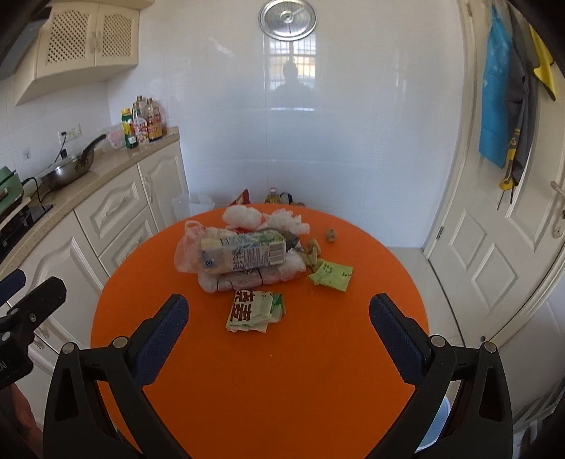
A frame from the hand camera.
[INFO] front-most of the round orange table at (247, 371), the flat snack wrapper at (255, 311): The round orange table.
[INFO] camera-to-small brown crumb at (331, 235) distance: 42.1 cm.
[INFO] direct distance the point at (423, 144)–the green wrapper at (331, 274): 124.8 cm.
[INFO] proximity winner the point at (402, 72) vs the drink carton at (242, 255): The drink carton at (242, 255).
